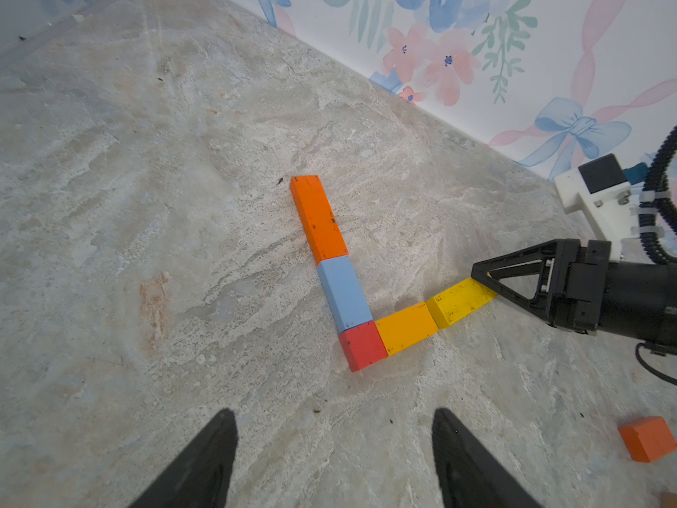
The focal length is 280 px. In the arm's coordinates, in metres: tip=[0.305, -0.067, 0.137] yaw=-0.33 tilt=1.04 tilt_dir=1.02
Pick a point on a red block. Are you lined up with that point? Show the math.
Red block: pixel (361, 345)
Spot straight below the gripper: (274, 428)
Error right in the picture ≈ 0.062 m
Error up in the picture ≈ 0.054 m
Picture right, in the arm's axes = (cos(yaw), sin(yaw)) = (cos(-0.33), sin(-0.33)) = (0.946, -0.324)
Picture up, in the arm's axes = (-sin(yaw), cos(yaw)) = (0.324, 0.946)
Move = error right × picture right + error up × picture up = 0.062 × (0.946, -0.324) + 0.054 × (0.324, 0.946) = (0.076, 0.031) m
Target = tip + move = (0.305, -0.067) + (0.076, 0.031) = (0.381, -0.036) m
Distance to move = √(0.076² + 0.031²) = 0.082 m
Lined up (within 0.02 m)? 0.082 ≥ 0.02, so no
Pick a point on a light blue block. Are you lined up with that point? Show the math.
Light blue block: pixel (343, 292)
Spot straight below the gripper: (274, 428)
Error right in the picture ≈ 0.047 m
Error up in the picture ≈ 0.095 m
Picture right, in the arm's axes = (cos(yaw), sin(yaw)) = (cos(-0.33), sin(-0.33)) = (0.946, -0.324)
Picture up, in the arm's axes = (-sin(yaw), cos(yaw)) = (0.324, 0.946)
Move = error right × picture right + error up × picture up = 0.047 × (0.946, -0.324) + 0.095 × (0.324, 0.946) = (0.075, 0.075) m
Target = tip + move = (0.305, -0.067) + (0.075, 0.075) = (0.380, 0.008) m
Distance to move = √(0.075² + 0.075²) = 0.106 m
Lined up (within 0.02 m)? 0.106 ≥ 0.02, so no
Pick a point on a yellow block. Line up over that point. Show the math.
Yellow block: pixel (459, 301)
Spot straight below the gripper: (274, 428)
Error right in the picture ≈ 0.173 m
Error up in the picture ≈ 0.105 m
Picture right, in the arm's axes = (cos(yaw), sin(yaw)) = (cos(-0.33), sin(-0.33)) = (0.946, -0.324)
Picture up, in the arm's axes = (-sin(yaw), cos(yaw)) = (0.324, 0.946)
Move = error right × picture right + error up × picture up = 0.173 × (0.946, -0.324) + 0.105 × (0.324, 0.946) = (0.198, 0.043) m
Target = tip + move = (0.305, -0.067) + (0.198, 0.043) = (0.503, -0.024) m
Distance to move = √(0.198² + 0.043²) = 0.203 m
Lined up before the move (within 0.02 m)? 0.203 ≥ 0.02, so no
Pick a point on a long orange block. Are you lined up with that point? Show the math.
Long orange block: pixel (318, 218)
Spot straight below the gripper: (274, 428)
Error right in the picture ≈ 0.022 m
Error up in the picture ≈ 0.162 m
Picture right, in the arm's axes = (cos(yaw), sin(yaw)) = (cos(-0.33), sin(-0.33)) = (0.946, -0.324)
Picture up, in the arm's axes = (-sin(yaw), cos(yaw)) = (0.324, 0.946)
Move = error right × picture right + error up × picture up = 0.022 × (0.946, -0.324) + 0.162 × (0.324, 0.946) = (0.073, 0.146) m
Target = tip + move = (0.305, -0.067) + (0.073, 0.146) = (0.378, 0.079) m
Distance to move = √(0.073² + 0.146²) = 0.163 m
Lined up (within 0.02 m)? 0.163 ≥ 0.02, so no
